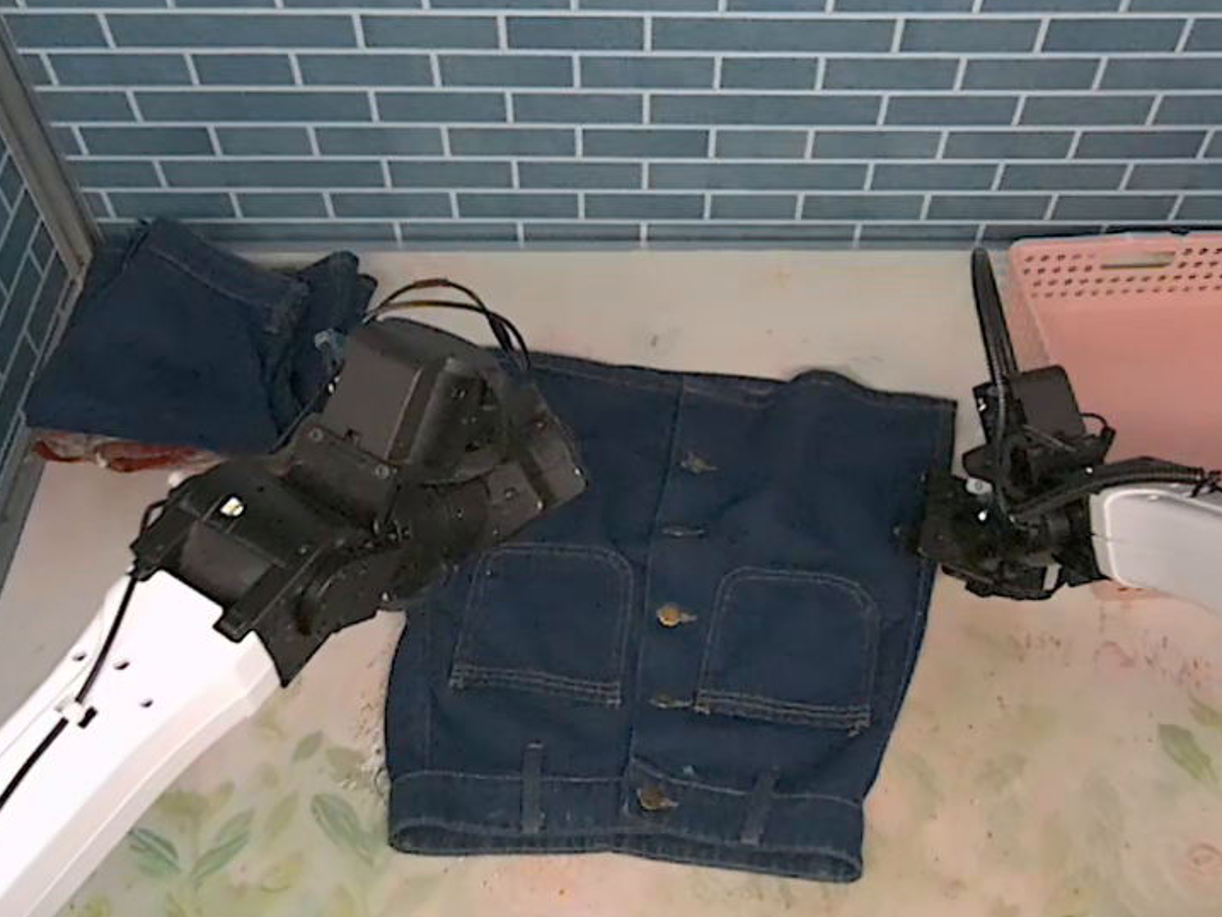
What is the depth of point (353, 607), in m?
0.529
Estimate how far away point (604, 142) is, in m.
1.187
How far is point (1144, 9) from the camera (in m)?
1.072
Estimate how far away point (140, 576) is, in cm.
48.8
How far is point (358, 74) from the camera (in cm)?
111.9
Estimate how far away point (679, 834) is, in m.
0.865
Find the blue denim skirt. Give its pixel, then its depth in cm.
(174, 340), 106.0 cm
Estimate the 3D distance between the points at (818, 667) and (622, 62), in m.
0.543
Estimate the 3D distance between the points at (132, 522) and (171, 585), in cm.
61.4
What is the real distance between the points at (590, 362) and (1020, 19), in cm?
47.9
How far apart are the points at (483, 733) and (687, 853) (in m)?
0.168
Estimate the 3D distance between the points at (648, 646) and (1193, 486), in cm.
43.0
